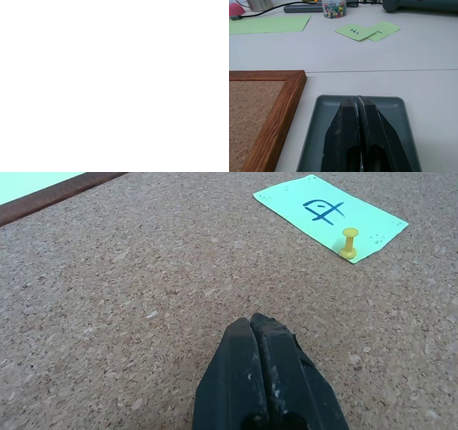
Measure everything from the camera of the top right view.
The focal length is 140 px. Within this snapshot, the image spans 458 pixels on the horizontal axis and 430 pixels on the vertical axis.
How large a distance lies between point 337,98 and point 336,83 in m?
0.035

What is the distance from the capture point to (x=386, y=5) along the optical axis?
0.350m

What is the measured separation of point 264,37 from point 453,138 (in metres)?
0.348

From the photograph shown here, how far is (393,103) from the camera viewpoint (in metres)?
0.151

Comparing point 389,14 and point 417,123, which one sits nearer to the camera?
point 417,123

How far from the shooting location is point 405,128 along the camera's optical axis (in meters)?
0.132

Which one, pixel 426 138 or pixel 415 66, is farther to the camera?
pixel 415 66

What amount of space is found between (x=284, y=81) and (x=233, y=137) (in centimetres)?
7.5

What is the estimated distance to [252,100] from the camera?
6.12 inches

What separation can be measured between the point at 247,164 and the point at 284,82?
0.092m

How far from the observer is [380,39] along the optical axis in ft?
0.872

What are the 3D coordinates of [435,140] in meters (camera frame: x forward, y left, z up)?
(0.128, -0.083, -0.049)

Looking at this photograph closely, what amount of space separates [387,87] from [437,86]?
60 mm

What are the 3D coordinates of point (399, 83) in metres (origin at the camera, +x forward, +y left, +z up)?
(0.183, -0.070, 0.003)

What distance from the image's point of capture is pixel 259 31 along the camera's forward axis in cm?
32.3

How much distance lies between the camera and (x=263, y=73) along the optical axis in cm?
18.6

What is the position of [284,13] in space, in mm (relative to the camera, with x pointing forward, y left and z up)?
(407, 169, 208)

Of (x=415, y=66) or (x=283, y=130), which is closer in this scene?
(x=283, y=130)

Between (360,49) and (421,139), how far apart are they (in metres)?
0.167

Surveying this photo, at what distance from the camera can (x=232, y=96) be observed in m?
0.162

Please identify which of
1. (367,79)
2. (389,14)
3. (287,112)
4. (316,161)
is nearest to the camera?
(316,161)

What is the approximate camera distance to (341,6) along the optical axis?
344 mm

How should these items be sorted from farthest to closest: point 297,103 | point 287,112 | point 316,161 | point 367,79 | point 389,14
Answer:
point 389,14, point 367,79, point 297,103, point 287,112, point 316,161
